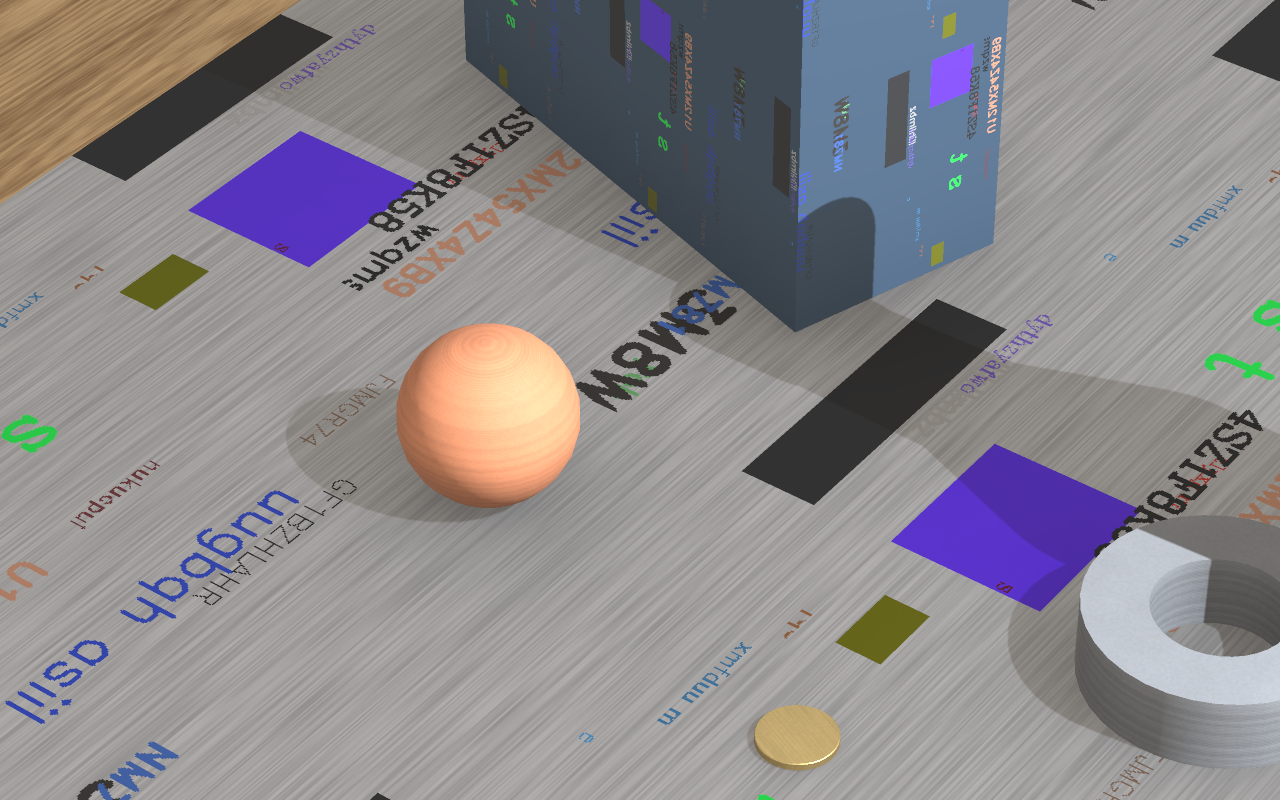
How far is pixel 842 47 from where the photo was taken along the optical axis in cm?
94.2

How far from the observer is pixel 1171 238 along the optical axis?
1017mm

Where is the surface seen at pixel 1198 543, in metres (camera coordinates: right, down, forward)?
(0.125, 0.032, 0.896)

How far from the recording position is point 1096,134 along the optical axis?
105.3cm

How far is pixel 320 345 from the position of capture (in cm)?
98.5

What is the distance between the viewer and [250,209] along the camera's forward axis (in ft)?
3.38

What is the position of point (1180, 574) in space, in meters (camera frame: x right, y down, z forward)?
(0.120, 0.039, 0.892)

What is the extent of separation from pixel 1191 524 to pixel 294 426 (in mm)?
216

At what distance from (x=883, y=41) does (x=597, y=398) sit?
4.34 inches

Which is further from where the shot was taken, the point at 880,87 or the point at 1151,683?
the point at 880,87

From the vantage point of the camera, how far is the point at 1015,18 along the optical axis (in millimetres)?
1096

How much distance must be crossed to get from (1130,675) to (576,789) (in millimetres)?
122

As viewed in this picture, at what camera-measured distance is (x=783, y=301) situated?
0.98 metres

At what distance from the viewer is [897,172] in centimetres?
97.8

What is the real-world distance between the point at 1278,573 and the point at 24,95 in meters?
1.56

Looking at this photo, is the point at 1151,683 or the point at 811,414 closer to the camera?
the point at 1151,683

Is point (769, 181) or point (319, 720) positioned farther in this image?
point (769, 181)

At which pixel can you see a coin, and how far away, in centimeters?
(797, 737), 87.3 centimeters
